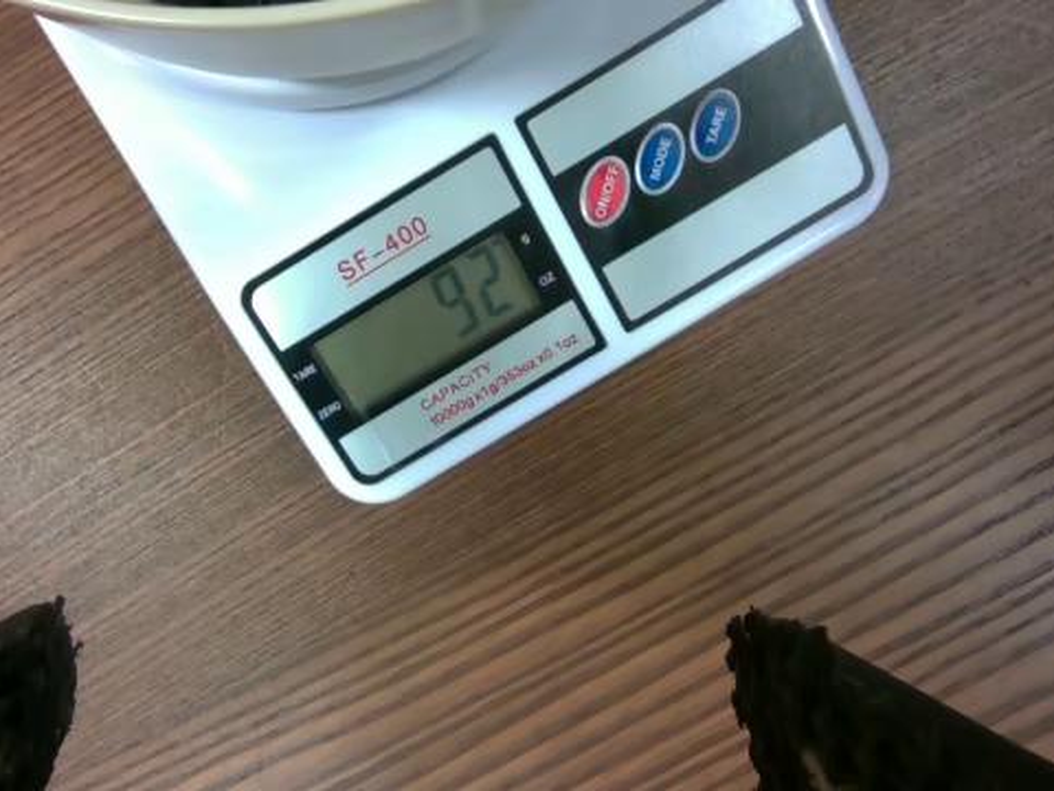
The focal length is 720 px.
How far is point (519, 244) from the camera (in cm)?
16.2
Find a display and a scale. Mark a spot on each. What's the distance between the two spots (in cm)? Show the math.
Display: pixel (407, 339), depth ~ 16.5 cm
Scale: pixel (455, 240), depth ~ 16.1 cm
Offset across the image ~ 2.5 cm
Depth offset = 16.5 - 16.1 = 0.4 cm
Straight-line distance = sqrt(offset across the image**2 + depth offset**2) = sqrt(2.5**2 + 0.4**2) = 2.5 cm
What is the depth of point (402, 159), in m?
0.157
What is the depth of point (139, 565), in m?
0.189
